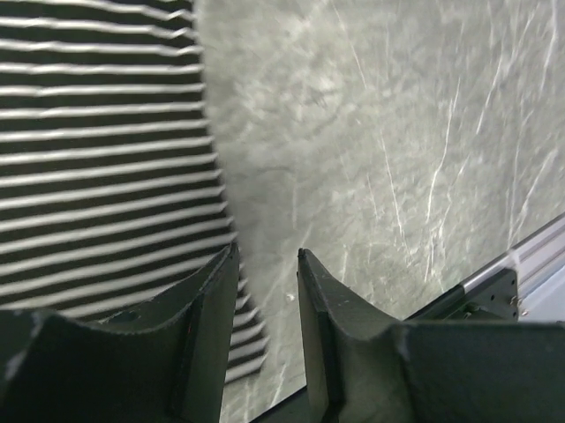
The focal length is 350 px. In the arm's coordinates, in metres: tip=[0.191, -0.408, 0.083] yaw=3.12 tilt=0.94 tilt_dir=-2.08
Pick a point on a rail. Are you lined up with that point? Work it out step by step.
Rail: at (538, 254)
Spot straight below the gripper: (210, 234)
Gap right in the image ≈ 0.415 m
Gap up in the image ≈ -0.052 m
Image right, in the arm's axes = (cos(yaw), sin(yaw)) = (cos(3.12), sin(3.12)) = (-1.000, 0.022)
Image up, in the arm's axes = (-sin(yaw), cos(yaw)) = (-0.022, -1.000)
Move = gap right * image right + gap up * image up = 0.415 * (-1.000, 0.022) + (-0.052) * (-0.022, -1.000) = (-0.414, 0.061) m
Target = tip + move = (0.191, -0.408) + (-0.414, 0.061) = (-0.223, -0.347) m
Distance to move = sqrt((-0.414)^2 + 0.061^2) = 0.418 m
Lined up (within 0.02 m)? 0.418 >= 0.02, so no
